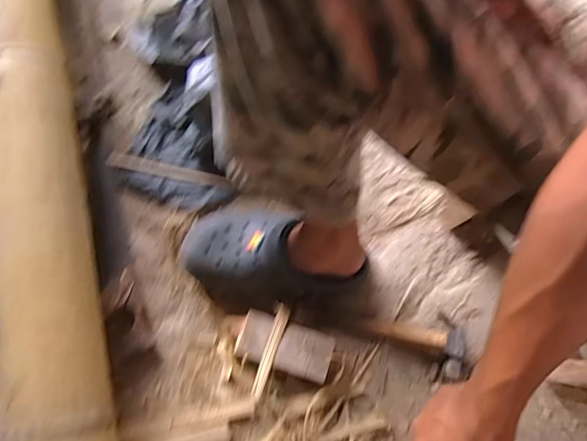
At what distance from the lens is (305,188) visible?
0.464 metres

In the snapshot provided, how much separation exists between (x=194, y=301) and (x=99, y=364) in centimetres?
15.4

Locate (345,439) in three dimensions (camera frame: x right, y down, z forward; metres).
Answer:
(0.072, 0.302, 0.593)

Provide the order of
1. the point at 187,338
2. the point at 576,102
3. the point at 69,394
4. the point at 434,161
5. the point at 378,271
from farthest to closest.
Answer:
the point at 378,271, the point at 187,338, the point at 69,394, the point at 434,161, the point at 576,102

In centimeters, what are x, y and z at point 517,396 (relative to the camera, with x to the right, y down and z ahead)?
(16.5, 13.0, 31.6)

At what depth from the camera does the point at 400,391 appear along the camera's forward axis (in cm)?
62.2

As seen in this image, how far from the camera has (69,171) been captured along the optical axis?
0.573 metres

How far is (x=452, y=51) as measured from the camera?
28.2 cm

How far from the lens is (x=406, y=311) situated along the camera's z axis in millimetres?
652

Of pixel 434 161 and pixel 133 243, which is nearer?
pixel 434 161

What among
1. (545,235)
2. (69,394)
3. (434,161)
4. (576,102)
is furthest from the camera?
(69,394)

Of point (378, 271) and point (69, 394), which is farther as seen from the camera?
point (378, 271)

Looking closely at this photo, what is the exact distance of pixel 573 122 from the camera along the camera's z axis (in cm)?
29.5

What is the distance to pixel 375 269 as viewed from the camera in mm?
666

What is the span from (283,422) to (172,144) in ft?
1.470

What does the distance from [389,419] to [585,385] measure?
10.04 inches

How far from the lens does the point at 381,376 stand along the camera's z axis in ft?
2.057

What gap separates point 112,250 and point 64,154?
0.163 m

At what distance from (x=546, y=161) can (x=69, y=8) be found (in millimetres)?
791

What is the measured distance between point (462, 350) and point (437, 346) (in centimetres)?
3.3

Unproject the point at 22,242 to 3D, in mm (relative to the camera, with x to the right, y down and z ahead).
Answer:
(-316, 25, 501)

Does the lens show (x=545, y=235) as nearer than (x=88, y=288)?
Yes

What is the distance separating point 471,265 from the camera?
68.1 cm
